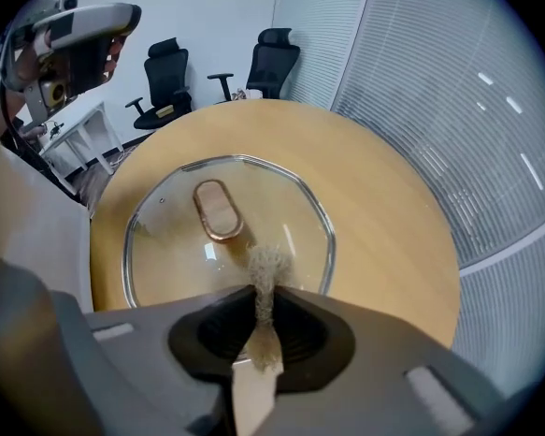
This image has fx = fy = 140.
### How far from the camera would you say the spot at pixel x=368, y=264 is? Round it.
roughly 20 cm

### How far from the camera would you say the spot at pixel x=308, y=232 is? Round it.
roughly 21 cm

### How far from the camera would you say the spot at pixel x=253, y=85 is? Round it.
roughly 70 cm

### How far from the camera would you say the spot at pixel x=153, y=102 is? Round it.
roughly 98 cm

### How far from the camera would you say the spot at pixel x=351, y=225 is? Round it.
roughly 23 cm

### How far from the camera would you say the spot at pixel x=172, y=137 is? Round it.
roughly 29 cm

